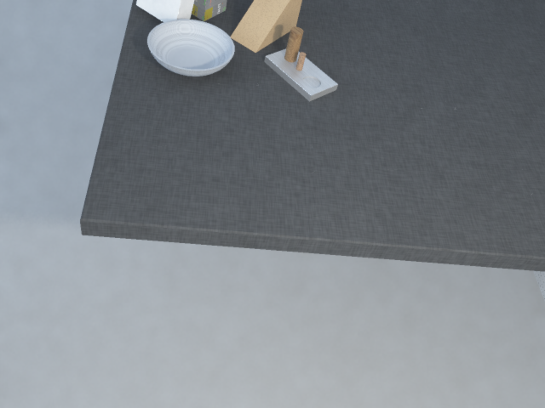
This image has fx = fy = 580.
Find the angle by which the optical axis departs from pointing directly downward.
42 degrees

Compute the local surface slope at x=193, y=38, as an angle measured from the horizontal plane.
37 degrees

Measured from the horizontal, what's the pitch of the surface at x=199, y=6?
90 degrees

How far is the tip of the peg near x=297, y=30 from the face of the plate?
0.049 meters

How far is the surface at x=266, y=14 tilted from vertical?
48 degrees

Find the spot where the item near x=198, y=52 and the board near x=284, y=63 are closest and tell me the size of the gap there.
0.055 meters

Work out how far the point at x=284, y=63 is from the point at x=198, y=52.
0.128 meters

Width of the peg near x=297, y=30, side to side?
0.019 meters

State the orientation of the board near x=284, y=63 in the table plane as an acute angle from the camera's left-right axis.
50 degrees

